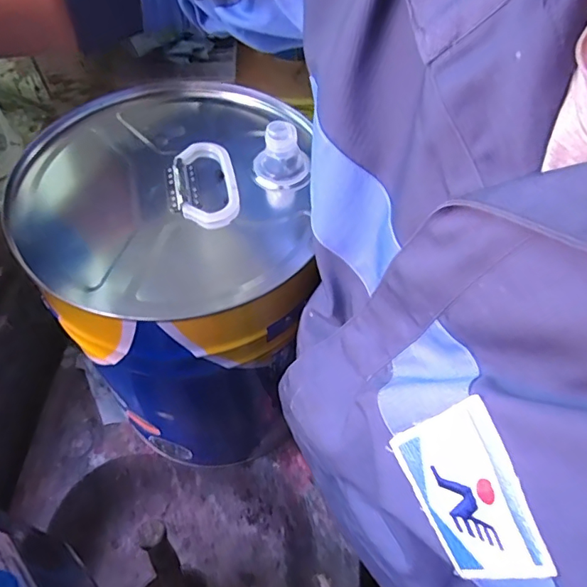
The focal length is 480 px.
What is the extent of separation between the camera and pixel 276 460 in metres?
0.589

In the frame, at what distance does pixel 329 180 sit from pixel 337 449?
150 millimetres

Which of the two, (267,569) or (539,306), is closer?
(539,306)

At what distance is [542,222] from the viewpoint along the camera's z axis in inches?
5.97

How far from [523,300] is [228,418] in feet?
1.340

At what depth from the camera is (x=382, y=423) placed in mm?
234

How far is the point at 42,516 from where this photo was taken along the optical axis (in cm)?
53.6

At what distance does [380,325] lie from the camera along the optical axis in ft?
0.889

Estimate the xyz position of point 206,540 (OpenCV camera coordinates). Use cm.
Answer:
(-11.6, 33.0, 64.5)

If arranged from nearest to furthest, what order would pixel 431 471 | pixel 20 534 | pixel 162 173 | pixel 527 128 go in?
pixel 527 128 → pixel 431 471 → pixel 162 173 → pixel 20 534

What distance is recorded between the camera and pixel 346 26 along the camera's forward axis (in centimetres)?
23.0

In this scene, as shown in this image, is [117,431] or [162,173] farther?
[117,431]

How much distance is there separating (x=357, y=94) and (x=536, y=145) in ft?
0.337

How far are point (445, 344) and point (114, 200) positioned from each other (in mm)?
384

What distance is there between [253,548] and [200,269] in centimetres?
44.8

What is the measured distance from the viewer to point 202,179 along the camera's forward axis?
0.388 m

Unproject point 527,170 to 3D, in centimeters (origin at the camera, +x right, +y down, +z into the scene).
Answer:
(8.3, -4.4, 17.4)

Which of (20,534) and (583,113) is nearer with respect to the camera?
(583,113)

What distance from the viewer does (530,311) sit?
6.86 inches

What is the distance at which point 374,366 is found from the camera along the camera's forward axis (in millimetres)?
278

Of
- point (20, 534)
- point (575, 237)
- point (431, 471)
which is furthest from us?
point (20, 534)

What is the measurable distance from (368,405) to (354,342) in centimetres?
5.1

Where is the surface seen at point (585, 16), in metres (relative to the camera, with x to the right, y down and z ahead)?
(0.090, -0.086, 0.152)
